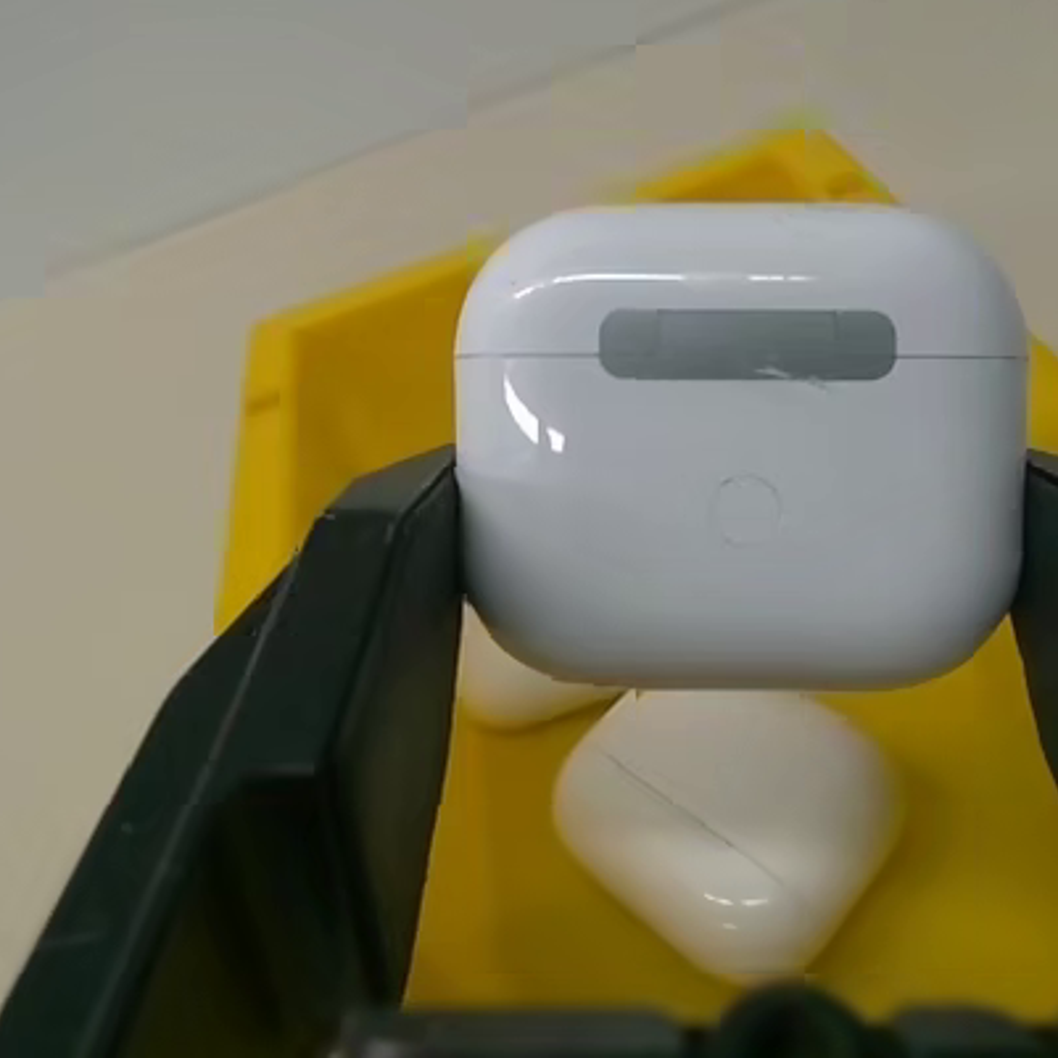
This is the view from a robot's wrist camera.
Along the viewing direction, how far away is the closed white case? A rough figure will do. Don't use digits.
Answer:
nine centimetres
Any idea how wide the closed white case is? A rough figure will do. Don't use digits.
Answer:
five centimetres
